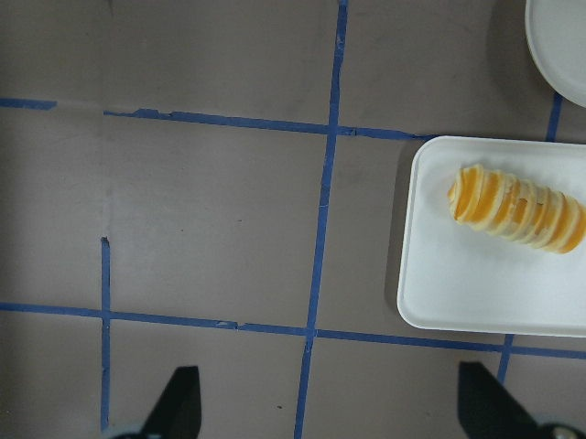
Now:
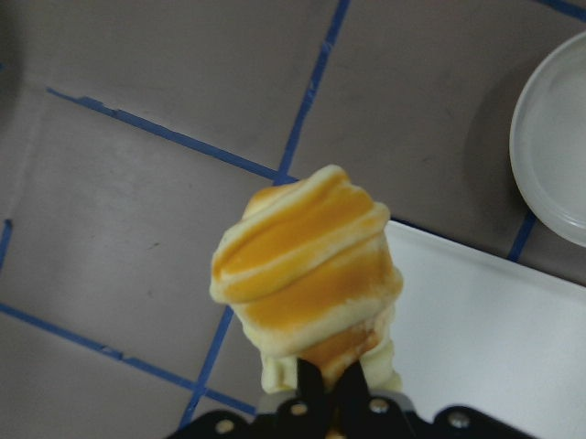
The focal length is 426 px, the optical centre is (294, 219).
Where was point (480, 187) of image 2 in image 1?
[508, 87]
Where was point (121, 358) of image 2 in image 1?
[236, 327]
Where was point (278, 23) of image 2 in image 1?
out of view
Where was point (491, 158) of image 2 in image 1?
[511, 59]
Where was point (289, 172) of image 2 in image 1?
[339, 122]
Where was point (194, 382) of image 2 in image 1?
[305, 328]
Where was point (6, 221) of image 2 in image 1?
[103, 239]
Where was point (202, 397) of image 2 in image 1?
[315, 338]
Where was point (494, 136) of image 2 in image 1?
[510, 38]
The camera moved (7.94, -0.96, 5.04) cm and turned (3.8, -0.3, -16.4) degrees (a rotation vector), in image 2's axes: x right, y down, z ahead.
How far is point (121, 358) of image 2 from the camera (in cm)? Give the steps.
Match in image 1: (236, 327)
Lens distortion: small
Corrected for the turn = (236, 327) rotated by (-3.8, 0.3, 16.4) degrees = (205, 336)
Parallax in x = 205 - 121 = 84 px
Pixels from centre = 205 - 294 = -89 px
Depth = (focal length * move right - pixels from centre * move ahead) / parallax = (426 * 7.94 - (-89) * 5.04) / 84 = (3382.44 - (-448.56)) / 84 = 3831 / 84 = 45.6 cm
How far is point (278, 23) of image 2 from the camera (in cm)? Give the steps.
Match in image 1: out of view, so can't triangulate
Estimated depth ~ 40.5 cm
